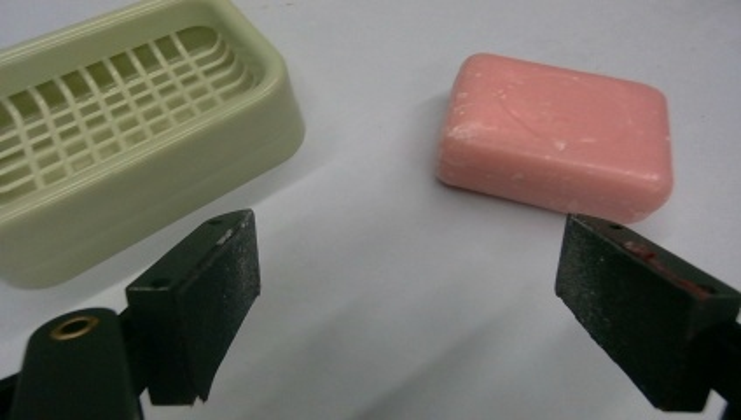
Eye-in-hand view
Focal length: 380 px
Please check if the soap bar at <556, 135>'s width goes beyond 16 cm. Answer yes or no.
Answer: No.
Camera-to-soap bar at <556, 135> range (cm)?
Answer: Approx. 12.7 cm.
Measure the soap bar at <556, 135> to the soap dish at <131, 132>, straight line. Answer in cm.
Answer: Approx. 15.5 cm.
